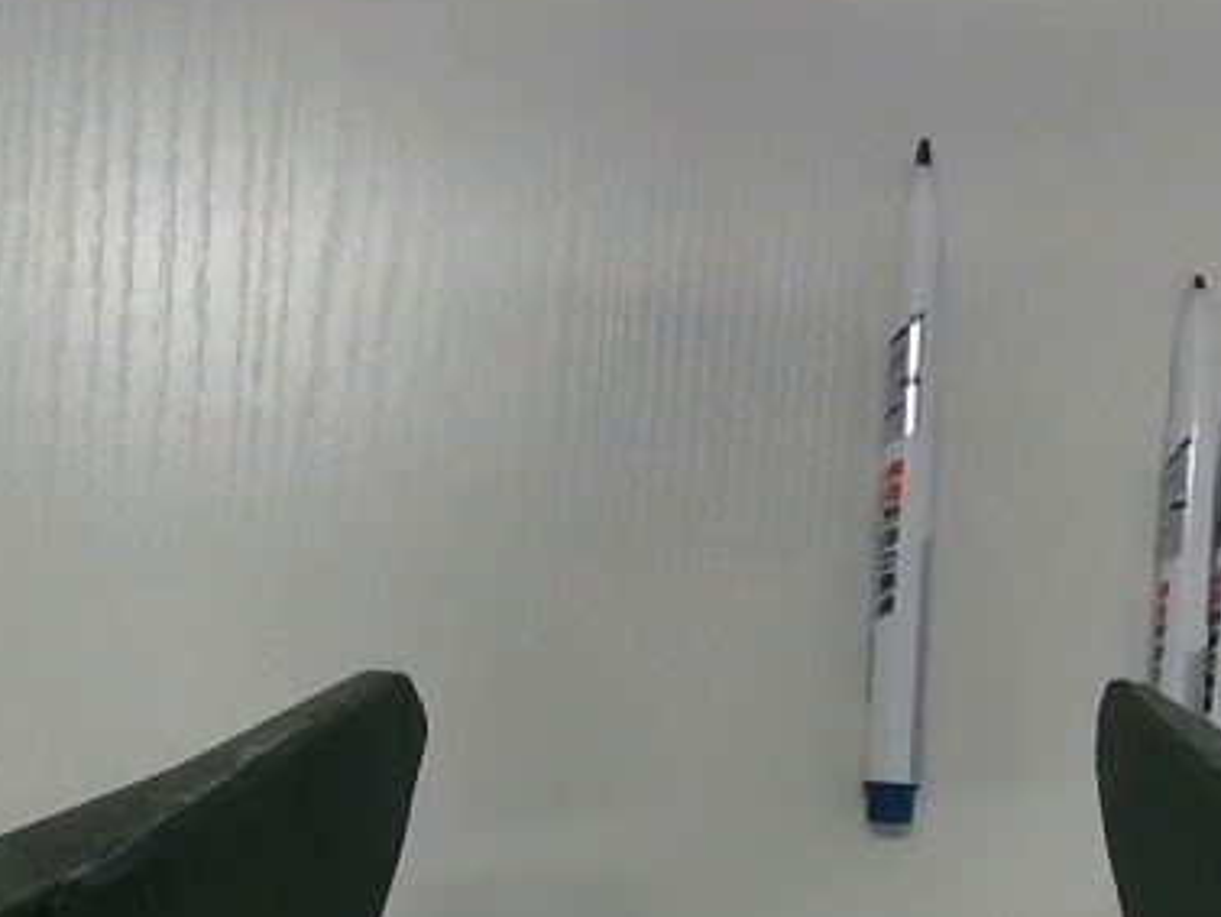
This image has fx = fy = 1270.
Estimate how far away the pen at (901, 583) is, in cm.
25.0
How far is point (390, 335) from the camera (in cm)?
22.7
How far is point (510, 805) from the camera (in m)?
0.223
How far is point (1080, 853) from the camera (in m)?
0.247
